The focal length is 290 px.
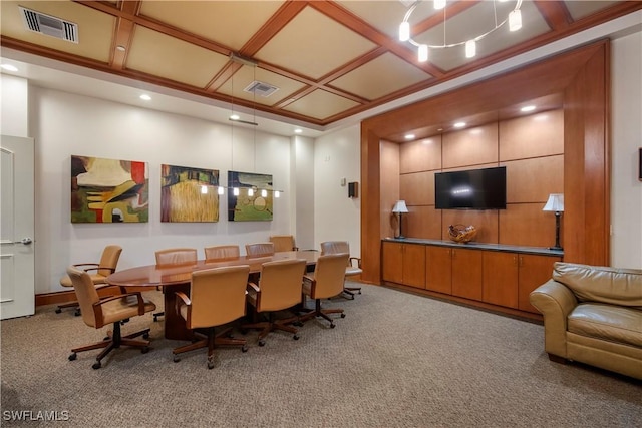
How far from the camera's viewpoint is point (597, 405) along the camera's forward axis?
2123 mm

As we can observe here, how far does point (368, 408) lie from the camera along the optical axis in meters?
2.10

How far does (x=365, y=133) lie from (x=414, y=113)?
113 cm

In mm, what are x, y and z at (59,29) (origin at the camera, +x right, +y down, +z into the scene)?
(-2931, -2070, 3229)

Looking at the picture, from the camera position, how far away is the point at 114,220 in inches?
189

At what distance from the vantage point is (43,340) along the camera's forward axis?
10.4 feet

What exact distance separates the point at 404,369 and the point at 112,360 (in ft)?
9.09

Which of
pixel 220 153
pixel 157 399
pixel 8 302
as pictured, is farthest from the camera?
pixel 220 153

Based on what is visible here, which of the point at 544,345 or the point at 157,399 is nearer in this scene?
the point at 157,399

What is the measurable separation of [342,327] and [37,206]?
4780mm

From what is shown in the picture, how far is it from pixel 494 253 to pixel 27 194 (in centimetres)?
643

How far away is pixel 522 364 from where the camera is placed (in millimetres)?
2703

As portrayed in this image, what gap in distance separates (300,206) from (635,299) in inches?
218

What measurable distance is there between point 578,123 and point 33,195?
274 inches

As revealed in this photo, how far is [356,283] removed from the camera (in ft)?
19.2

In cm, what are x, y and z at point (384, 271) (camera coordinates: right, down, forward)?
(125, 112, 563)

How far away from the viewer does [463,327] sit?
11.8 ft

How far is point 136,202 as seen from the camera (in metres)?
5.00

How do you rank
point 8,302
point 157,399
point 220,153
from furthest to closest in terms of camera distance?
point 220,153 > point 8,302 > point 157,399

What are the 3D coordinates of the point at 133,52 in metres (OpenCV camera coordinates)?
(-2.41, -2.08, 3.71)

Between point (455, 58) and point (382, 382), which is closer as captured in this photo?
point (382, 382)

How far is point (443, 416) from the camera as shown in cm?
202

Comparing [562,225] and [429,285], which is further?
[429,285]
